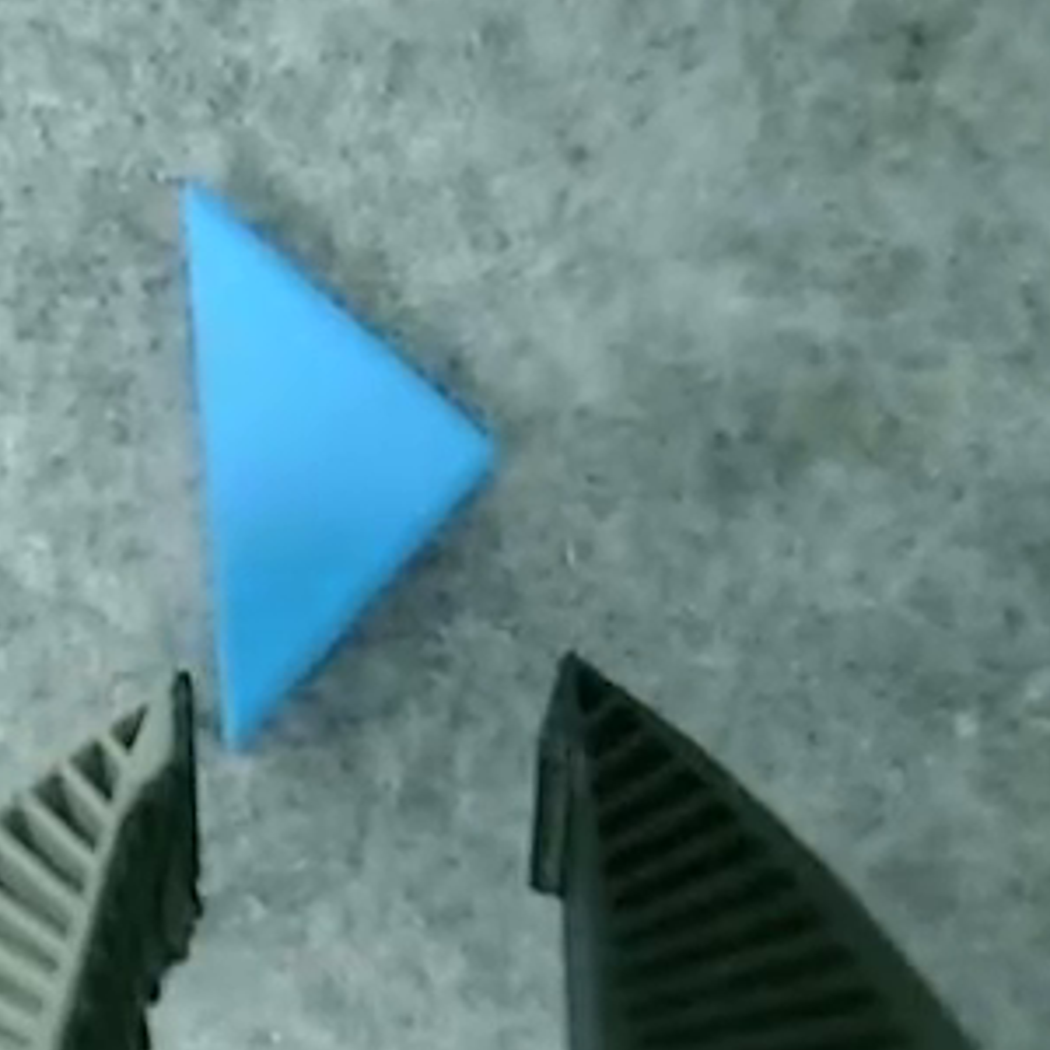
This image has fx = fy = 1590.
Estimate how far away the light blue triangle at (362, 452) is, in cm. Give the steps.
Actual size ≈ 2.3 cm
Endpoints: (201, 466), (491, 442)
Size in the image = sqrt((491 - 201)^2 + (466 - 442)^2) = 291 px
Distance from the camera = focal length * actual size / size in the image = 1590 * 2.3 / 291 = 12.6 cm
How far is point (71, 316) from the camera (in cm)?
13.3
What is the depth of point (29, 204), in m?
0.13
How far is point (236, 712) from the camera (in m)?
0.13
